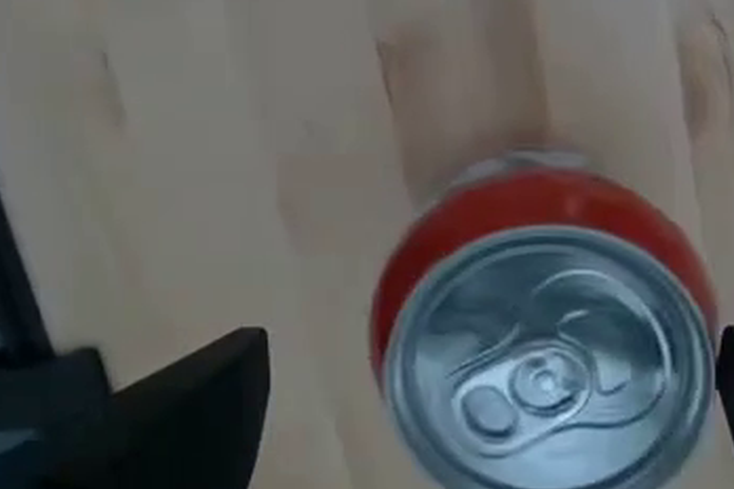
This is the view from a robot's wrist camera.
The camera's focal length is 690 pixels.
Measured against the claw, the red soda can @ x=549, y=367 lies right.
